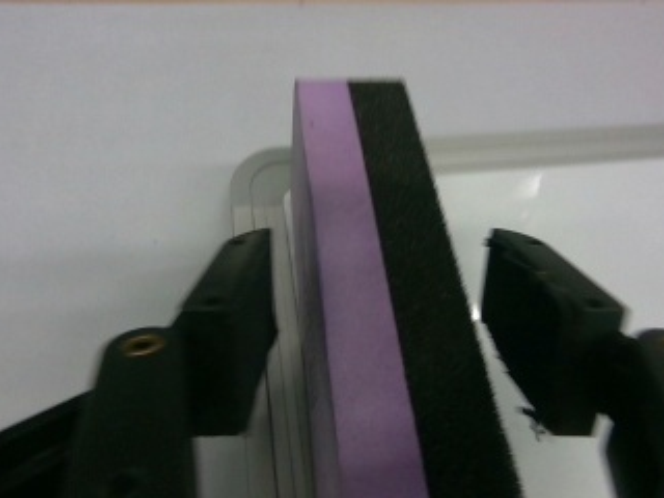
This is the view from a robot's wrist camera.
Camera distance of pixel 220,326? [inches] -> Looks like 2.8 in.
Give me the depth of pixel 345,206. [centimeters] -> Estimated at 9.2 cm.
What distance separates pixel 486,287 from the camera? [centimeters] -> It's about 10.3 cm away.
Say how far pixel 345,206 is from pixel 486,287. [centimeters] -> 3.9 cm or so.
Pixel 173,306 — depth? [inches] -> I'd say 5.6 in.
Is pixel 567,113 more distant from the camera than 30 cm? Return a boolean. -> False
